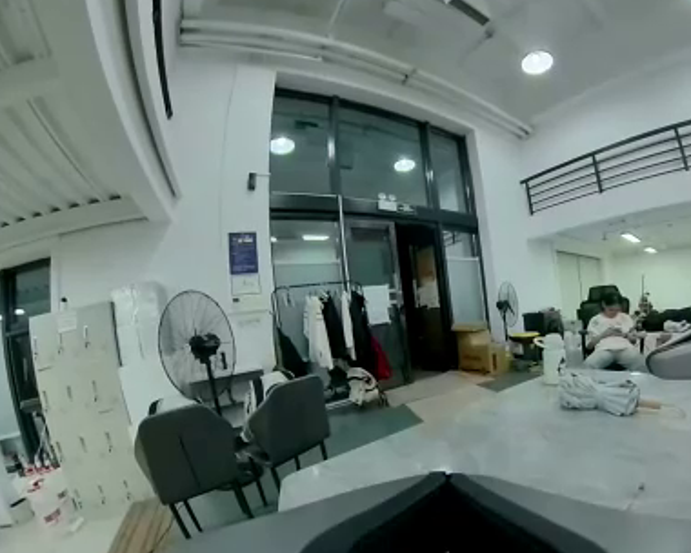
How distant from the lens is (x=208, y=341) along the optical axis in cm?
195.7

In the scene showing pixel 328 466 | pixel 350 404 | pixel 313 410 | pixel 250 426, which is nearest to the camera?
pixel 328 466

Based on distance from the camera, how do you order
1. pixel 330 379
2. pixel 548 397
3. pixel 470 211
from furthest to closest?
1. pixel 470 211
2. pixel 330 379
3. pixel 548 397

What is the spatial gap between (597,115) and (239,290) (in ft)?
19.643

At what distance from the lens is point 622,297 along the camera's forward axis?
167.7 cm

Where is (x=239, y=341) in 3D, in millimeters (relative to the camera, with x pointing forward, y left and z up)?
(2837, 1101, -612)

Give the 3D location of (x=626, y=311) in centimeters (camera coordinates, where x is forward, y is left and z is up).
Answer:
(167.4, -257.7, -19.2)

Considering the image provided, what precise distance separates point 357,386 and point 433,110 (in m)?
4.423

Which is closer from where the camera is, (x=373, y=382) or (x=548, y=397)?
(x=548, y=397)

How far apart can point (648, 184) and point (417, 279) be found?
4.075 m

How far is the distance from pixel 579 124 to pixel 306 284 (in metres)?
5.294

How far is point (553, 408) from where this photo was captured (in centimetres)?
52.9

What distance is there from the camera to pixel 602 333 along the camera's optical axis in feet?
5.394

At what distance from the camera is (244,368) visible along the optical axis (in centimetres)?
276.8

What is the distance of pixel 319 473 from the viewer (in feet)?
1.696

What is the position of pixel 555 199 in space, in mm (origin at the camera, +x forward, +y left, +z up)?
(4123, -3689, 1664)

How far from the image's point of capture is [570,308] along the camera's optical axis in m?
4.579

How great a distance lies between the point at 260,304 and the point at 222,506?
1.915 m

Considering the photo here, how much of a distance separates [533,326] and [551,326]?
0.328m

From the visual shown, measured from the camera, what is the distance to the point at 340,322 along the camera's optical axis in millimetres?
2977

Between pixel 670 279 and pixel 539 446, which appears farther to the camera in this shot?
pixel 670 279

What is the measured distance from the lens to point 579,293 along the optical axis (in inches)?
180.15

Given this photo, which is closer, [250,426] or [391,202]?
[250,426]
